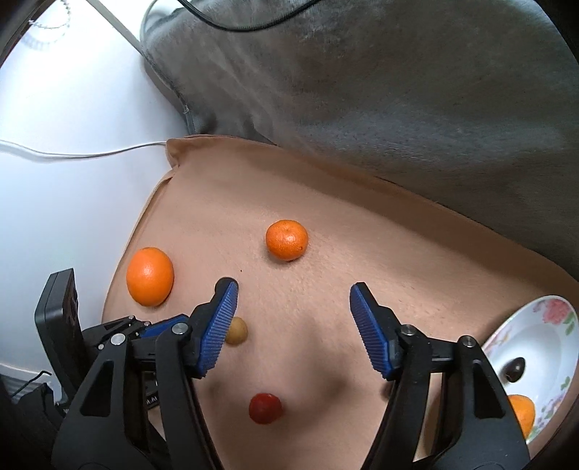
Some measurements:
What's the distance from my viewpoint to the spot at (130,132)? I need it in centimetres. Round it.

About 24 centimetres

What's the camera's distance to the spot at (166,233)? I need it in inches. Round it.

About 11 inches

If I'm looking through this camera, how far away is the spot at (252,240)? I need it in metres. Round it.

About 0.23 metres

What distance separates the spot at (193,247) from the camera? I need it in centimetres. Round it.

About 26 centimetres

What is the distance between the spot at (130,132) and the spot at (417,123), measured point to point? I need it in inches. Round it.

About 14 inches

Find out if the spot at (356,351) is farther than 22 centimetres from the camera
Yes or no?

No

